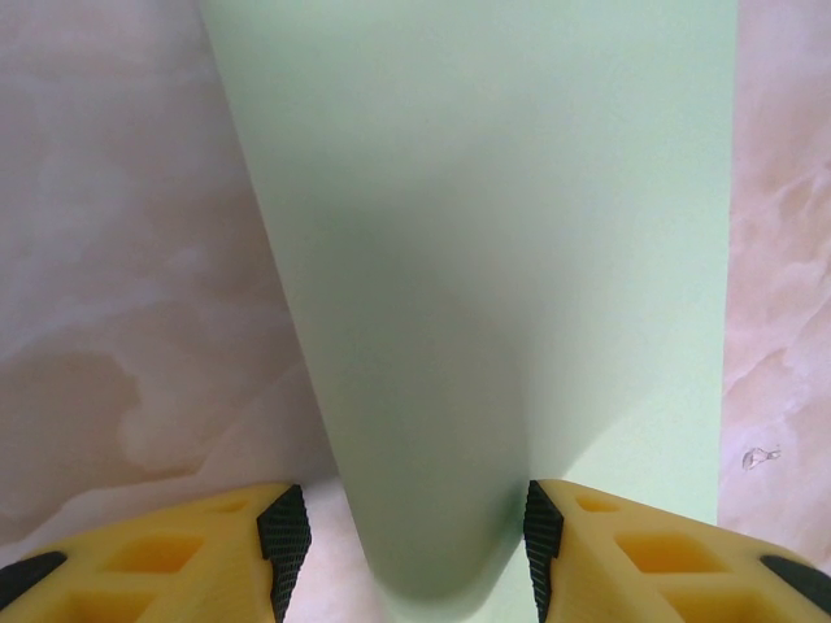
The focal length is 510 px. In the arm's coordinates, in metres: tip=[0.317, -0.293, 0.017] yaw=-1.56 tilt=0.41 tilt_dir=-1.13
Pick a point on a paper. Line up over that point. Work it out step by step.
Paper: pixel (491, 181)
Spot straight below the gripper: (405, 492)
Gap right in the picture ≈ 0.015 m
Gap up in the picture ≈ 0.057 m
Picture right, in the arm's axes = (cos(yaw), sin(yaw)) = (cos(-1.56), sin(-1.56)) = (0.011, -1.000)
Picture up, in the arm's axes = (-sin(yaw), cos(yaw)) = (1.000, 0.011)
Move = gap right × picture right + gap up × picture up = 0.015 × (0.011, -1.000) + 0.057 × (1.000, 0.011) = (0.057, -0.014) m
New position = tip + move = (0.317, -0.293) + (0.057, -0.014) = (0.374, -0.307) m
Length of the move = √(0.057² + (-0.014)²) = 0.059 m
Lined up already (within 0.02 m)? 0.059 ≥ 0.02, so no
